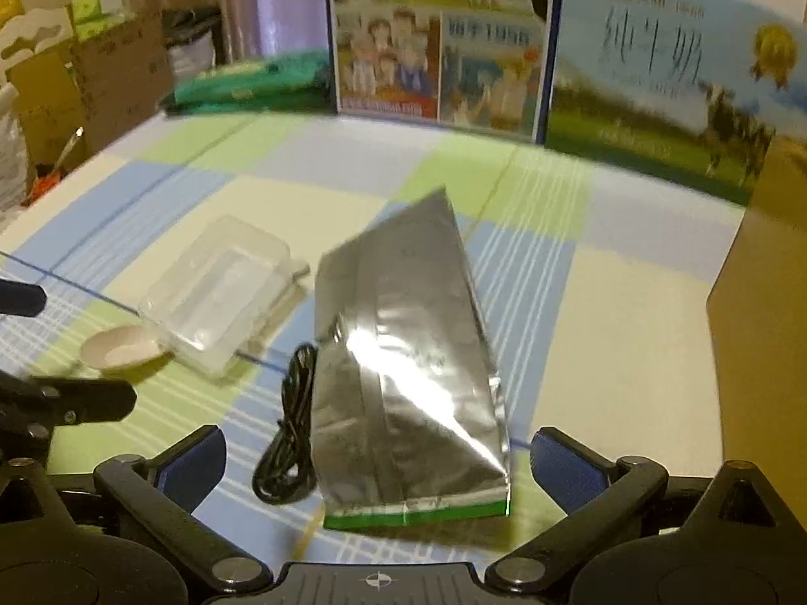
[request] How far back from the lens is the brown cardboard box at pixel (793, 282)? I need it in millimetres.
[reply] about 161 millimetres
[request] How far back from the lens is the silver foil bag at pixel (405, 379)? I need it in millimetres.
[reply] about 195 millimetres
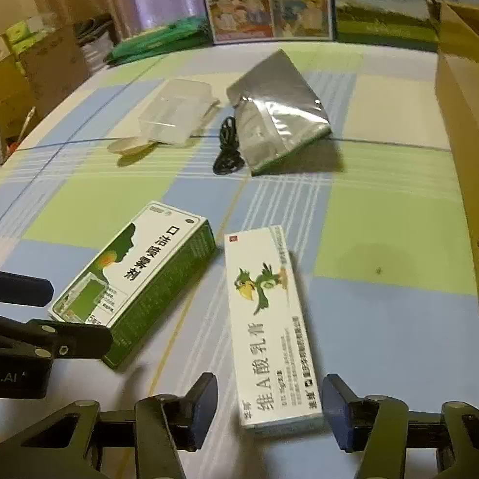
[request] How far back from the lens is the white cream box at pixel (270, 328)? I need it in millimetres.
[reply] about 167 millimetres
